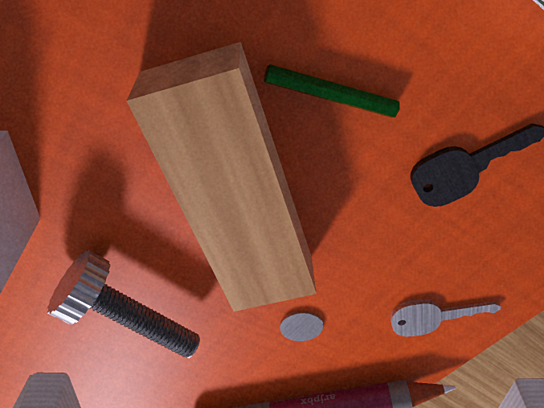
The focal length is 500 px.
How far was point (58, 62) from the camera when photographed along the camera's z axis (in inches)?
6.31

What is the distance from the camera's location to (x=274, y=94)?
0.555 ft

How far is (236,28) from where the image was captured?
155 millimetres

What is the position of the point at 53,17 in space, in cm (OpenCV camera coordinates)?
(-6.7, -5.7, 15.2)

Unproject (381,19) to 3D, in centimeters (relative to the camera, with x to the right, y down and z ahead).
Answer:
(3.4, -5.7, 15.5)

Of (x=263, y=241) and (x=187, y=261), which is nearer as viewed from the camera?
(x=263, y=241)

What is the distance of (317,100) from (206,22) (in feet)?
0.15

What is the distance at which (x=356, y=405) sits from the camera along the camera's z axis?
265 mm

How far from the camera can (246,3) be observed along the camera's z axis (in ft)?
0.49

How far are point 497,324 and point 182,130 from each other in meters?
0.19

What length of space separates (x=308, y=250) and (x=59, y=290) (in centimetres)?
10.2

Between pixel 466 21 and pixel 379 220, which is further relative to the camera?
pixel 379 220

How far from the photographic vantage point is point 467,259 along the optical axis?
0.720 feet

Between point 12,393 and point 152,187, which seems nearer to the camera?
point 152,187

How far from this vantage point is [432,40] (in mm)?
160

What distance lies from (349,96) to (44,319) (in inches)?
6.91

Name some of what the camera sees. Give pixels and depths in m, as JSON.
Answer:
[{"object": "marker", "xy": [339, 402], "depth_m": 0.267}, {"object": "key", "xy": [464, 167], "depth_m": 0.186}, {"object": "block", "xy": [226, 174], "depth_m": 0.163}, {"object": "coin", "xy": [301, 325], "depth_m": 0.241}, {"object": "bolt", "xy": [115, 306], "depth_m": 0.204}]

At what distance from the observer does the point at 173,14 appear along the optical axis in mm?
152
